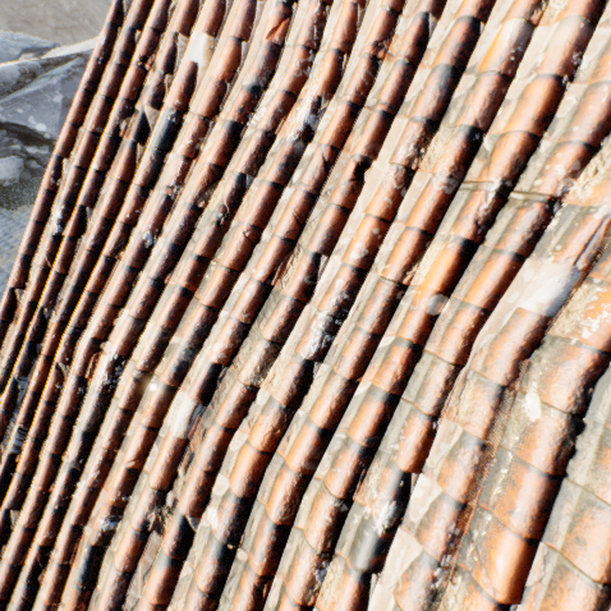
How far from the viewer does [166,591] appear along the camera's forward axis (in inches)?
71.0

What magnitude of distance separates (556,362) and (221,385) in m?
1.31

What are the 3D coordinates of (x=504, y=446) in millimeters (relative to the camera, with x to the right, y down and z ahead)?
(677, 491, 1469)

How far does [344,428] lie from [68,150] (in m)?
2.33

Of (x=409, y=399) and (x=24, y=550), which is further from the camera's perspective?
(x=24, y=550)

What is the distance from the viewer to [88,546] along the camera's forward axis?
192cm

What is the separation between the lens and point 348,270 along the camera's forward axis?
1.71 meters

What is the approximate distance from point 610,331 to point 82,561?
8.05ft

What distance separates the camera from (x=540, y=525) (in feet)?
4.54

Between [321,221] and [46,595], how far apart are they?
2.34m

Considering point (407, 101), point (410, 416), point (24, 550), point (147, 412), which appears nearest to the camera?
point (410, 416)

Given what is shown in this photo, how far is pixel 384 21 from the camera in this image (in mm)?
1830

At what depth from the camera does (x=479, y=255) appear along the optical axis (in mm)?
1595

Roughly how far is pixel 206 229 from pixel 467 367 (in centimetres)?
130

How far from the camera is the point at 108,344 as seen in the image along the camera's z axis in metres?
2.14

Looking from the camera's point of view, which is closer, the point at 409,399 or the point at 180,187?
the point at 409,399

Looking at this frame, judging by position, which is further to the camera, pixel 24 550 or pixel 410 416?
pixel 24 550

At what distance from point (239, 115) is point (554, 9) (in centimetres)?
131

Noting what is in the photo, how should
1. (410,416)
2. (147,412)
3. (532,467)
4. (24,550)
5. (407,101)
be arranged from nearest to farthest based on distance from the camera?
(532,467), (410,416), (407,101), (147,412), (24,550)

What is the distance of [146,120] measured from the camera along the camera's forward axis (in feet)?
7.38

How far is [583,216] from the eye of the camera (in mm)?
1484

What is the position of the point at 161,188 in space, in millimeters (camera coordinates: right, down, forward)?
(-761, -610, 2099)

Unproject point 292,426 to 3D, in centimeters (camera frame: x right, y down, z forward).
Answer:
(-7, 52, 175)
